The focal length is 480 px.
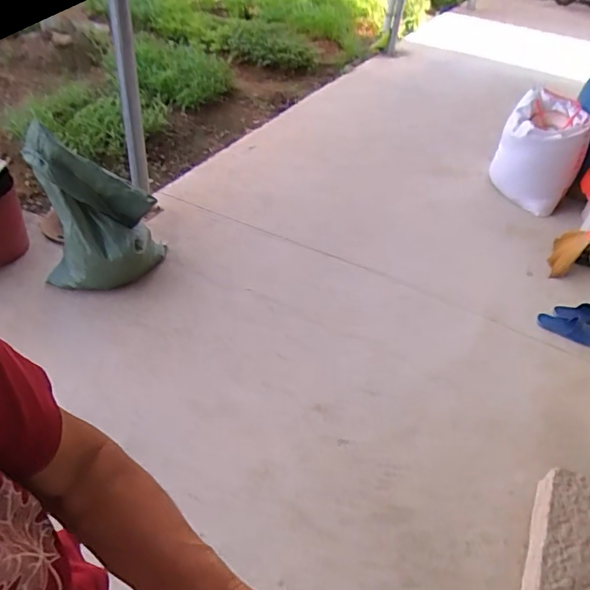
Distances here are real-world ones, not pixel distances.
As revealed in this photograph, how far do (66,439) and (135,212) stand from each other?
5.060 ft

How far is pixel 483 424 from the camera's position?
1.575m

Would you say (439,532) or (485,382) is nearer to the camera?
(439,532)

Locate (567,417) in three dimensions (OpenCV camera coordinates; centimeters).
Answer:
(93.0, 41.9, 163.6)

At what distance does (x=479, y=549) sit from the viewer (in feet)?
4.243

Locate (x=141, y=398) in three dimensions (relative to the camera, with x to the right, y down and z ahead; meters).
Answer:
(-0.486, 0.327, 1.519)

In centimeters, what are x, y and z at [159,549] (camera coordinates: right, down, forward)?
(-9.9, 18.6, 35.0)

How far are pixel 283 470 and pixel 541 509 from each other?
2.305 feet

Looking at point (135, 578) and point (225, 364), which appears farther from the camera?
point (225, 364)

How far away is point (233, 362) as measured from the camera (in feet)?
5.528

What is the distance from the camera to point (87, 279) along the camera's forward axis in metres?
1.795

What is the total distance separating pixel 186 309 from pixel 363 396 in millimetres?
804

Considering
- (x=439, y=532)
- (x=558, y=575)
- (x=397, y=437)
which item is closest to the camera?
(x=558, y=575)

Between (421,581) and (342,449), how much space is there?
1.278 feet

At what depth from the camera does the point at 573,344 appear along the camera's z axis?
6.153 ft

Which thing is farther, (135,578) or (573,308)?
(573,308)

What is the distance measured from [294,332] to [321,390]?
28.9 centimetres

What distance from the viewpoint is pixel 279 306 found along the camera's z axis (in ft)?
6.260

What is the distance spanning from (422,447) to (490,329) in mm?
646

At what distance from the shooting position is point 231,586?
13.39 inches

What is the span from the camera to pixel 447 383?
1.677 meters

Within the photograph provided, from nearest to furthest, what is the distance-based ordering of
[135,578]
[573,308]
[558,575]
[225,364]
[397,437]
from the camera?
[135,578], [558,575], [397,437], [225,364], [573,308]

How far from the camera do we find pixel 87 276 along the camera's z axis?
1779 millimetres
